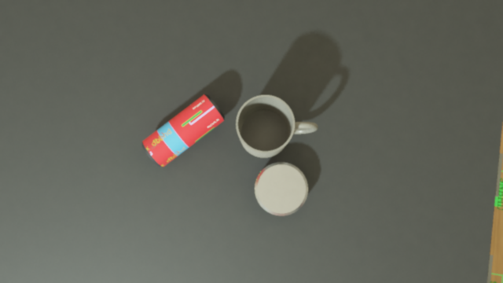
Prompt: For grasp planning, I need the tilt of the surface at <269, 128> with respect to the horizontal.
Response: 0 degrees

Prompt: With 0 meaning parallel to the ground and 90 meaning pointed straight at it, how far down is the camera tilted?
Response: 84 degrees

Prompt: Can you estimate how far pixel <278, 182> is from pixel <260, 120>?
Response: 11.2 cm

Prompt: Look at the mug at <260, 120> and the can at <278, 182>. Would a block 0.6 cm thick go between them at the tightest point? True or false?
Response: true

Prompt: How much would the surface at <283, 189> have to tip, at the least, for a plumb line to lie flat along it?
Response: 90 degrees

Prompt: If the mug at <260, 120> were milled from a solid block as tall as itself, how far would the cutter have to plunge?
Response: 10.1 cm

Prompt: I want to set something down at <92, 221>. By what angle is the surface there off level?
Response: 0 degrees

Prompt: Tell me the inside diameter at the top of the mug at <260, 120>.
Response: 7.9 cm

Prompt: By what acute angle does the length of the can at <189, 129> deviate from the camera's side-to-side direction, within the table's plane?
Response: 38 degrees

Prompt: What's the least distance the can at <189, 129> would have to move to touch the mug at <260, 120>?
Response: 2.7 cm

